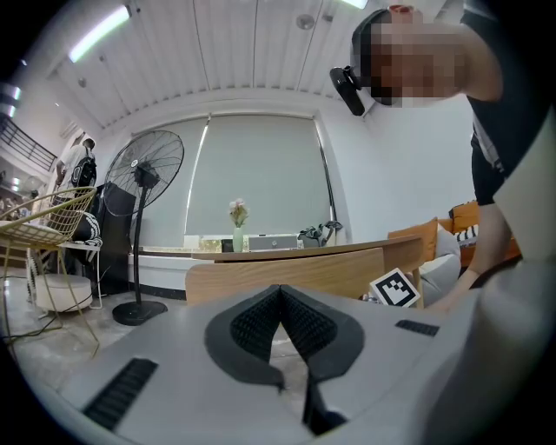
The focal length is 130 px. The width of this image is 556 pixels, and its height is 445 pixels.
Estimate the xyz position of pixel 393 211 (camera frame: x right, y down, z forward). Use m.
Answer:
(1.566, -0.131, 1.415)

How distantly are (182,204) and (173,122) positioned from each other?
1608 mm

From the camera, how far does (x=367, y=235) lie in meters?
1.278

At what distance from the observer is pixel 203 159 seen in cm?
144.7

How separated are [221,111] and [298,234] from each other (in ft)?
7.066

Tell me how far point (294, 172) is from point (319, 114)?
1.182 metres

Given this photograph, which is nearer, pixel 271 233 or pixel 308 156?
pixel 271 233

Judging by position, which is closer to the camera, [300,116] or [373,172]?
[373,172]

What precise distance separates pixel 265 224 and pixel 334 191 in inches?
37.19

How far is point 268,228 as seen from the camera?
1.379m

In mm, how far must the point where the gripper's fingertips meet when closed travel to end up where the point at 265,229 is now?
1271

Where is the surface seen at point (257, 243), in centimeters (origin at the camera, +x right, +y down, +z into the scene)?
(-9.1, 10.5, 60.1)

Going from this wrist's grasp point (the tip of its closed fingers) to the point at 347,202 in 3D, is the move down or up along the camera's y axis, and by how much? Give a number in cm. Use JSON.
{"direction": "up", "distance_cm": 25.5}

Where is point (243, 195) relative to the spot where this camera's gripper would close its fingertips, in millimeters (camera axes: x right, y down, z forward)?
(-380, -346, 1307)

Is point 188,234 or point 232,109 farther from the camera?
point 232,109

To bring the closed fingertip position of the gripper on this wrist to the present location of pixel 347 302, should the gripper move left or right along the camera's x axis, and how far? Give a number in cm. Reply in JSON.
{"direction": "right", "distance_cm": 3.7}

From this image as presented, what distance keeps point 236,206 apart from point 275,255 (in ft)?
1.588

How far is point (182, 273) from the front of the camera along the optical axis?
3.232 feet

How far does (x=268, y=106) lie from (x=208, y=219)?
1.881 metres

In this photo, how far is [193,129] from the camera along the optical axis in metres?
1.536

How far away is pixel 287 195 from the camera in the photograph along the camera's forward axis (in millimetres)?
1488

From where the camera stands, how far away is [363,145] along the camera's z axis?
160.4 centimetres

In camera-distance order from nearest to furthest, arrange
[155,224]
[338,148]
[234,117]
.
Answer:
[155,224] < [338,148] < [234,117]

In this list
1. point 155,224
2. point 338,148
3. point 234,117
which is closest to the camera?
point 155,224

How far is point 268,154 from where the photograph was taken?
1576mm

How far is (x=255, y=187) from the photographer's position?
145.5cm

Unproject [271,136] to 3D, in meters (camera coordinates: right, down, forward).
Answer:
(-0.080, -1.201, 1.650)
